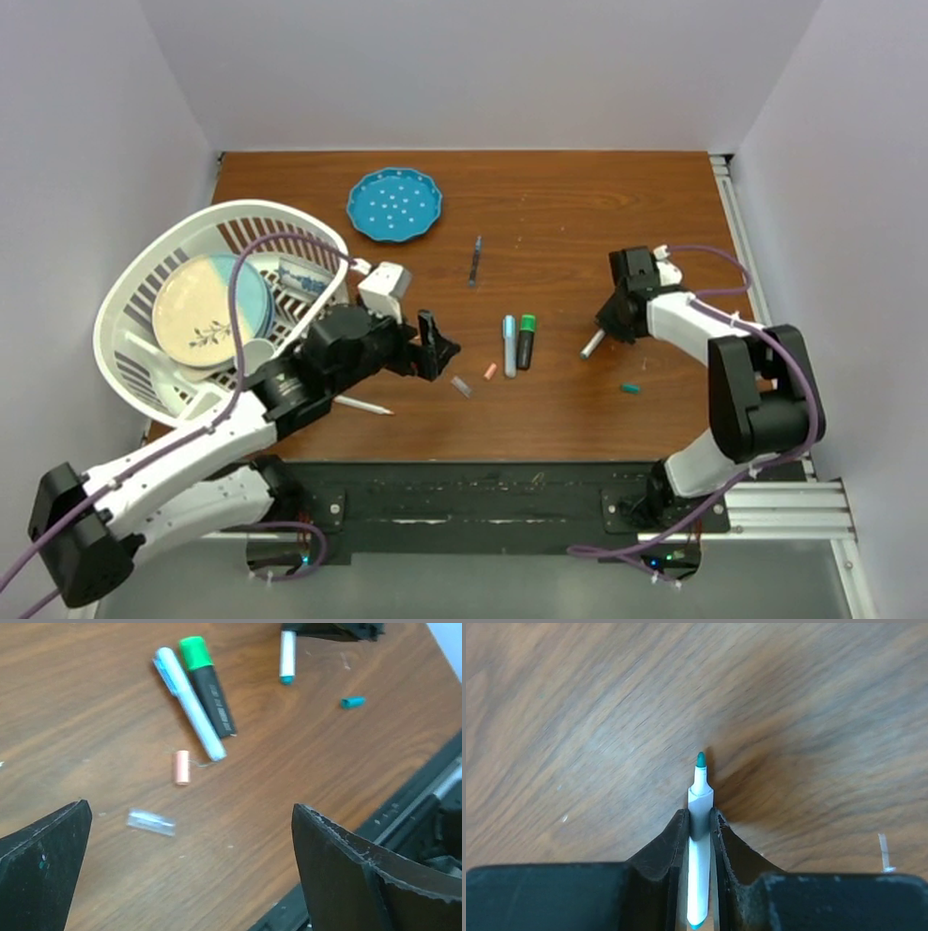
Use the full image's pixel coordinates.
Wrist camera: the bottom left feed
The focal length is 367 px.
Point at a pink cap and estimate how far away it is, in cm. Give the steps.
Location: (181, 768)
Endpoints: (181, 750), (181, 785)
Apparent size = 785 − 750 = 35 px
Physical size ≈ 3.3 cm
Distance = focal length × physical size ÷ apparent size = 367 × 3.3 ÷ 35 = 34.6 cm
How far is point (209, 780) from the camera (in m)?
0.351
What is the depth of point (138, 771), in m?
0.323
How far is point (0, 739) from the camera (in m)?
0.283
